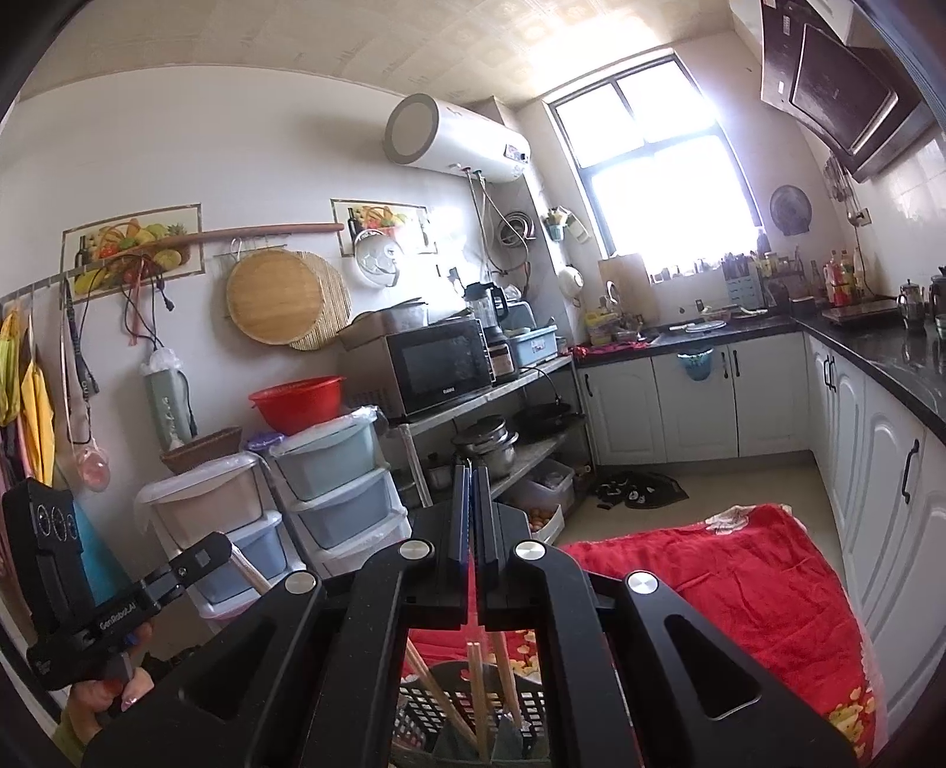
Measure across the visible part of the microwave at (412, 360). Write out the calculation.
Physical size ~ 25.6 cm
Endpoints: (405, 331), (425, 410)
Size in the image = sqrt((425 - 405)**2 + (410 - 331)**2) = 81 px
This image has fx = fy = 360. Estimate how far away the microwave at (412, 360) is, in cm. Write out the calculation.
Distance from the camera = focal length * physical size / size in the image = 360 * 25.6 / 81 = 113.8 cm
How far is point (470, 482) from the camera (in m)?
0.113
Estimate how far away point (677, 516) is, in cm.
135.4
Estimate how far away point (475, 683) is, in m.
0.217
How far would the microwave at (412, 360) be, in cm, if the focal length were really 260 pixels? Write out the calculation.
Distance from the camera = focal length * physical size / size in the image = 260 * 25.6 / 81 = 82.2 cm
